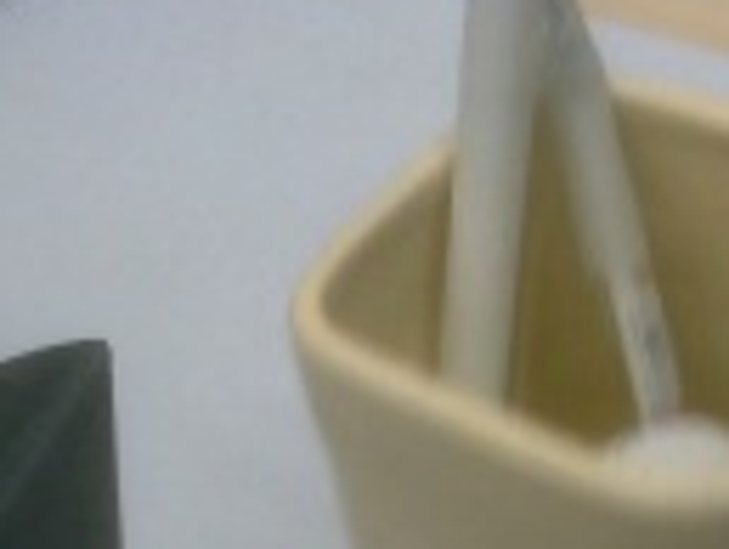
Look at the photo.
Prompt: Is pixel (115, 319) nearer to the point the photo was taken from than pixel (302, 331)?
a. No
b. Yes
Response: a. No

Prompt: How far back from the lens is pixel (624, 268)?
a. 14 inches
b. 22 inches
c. 5 inches
d. 8 inches
Response: d. 8 inches

Prompt: Can you tell me which is farther away, pixel (2, 76) or pixel (234, 223)?
a. pixel (2, 76)
b. pixel (234, 223)
Response: a. pixel (2, 76)

